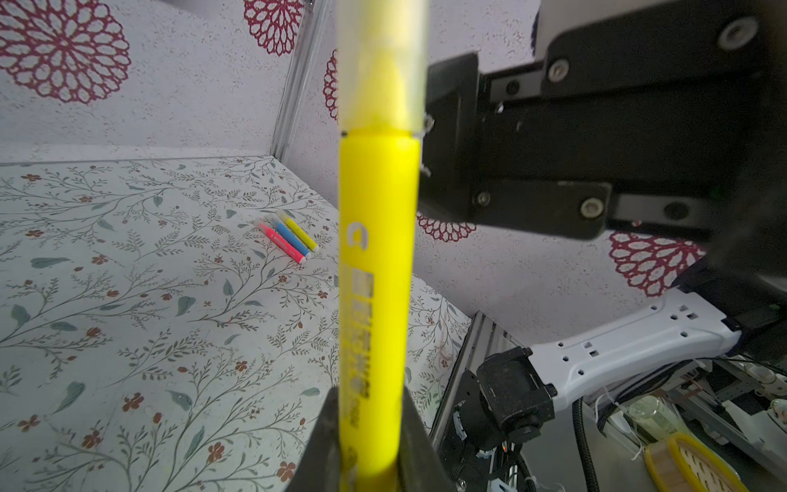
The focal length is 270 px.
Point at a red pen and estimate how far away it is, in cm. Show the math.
Position in the image: (269, 231)
Opposite edges: (258, 223), (304, 262)
Size in pixels = sqrt((304 - 258)^2 + (262 - 223)^2) = 60 px
Actual size ≈ 12.7 cm
Distance = focal length * actual size / size in pixels = 270 * 12.7 / 60 = 57.1 cm
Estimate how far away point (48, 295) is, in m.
0.314
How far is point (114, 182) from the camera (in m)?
0.485
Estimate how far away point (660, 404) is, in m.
0.578
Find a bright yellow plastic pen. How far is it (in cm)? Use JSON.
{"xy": [381, 28], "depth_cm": 4.3}
